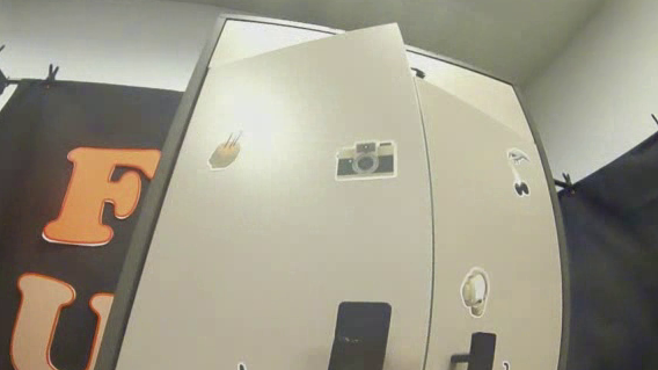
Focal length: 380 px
Q: Out of point (238, 132) and point (0, 237), which one is the farther away? Reply in plain English.
A: That would be point (0, 237).
Q: Depth estimate for point (19, 139), please. Reply in plain English.
A: Maybe 736 mm.
Q: camera to point (392, 5) distance pls
Reply in plain English.
A: That's 1596 mm.
Q: Report the point-to-point distance between point (284, 38) and point (57, 339). Reply in plain English.
A: It's about 813 mm.
Q: How far do you reckon point (399, 15) is from point (19, 139)? Reply in plain English.
A: Estimated: 1697 mm.
Q: Range to point (284, 38)? Reply in plain English.
A: Close to 539 mm.
Q: camera distance: point (57, 339) less than point (399, 15)? (yes/no)
A: Yes
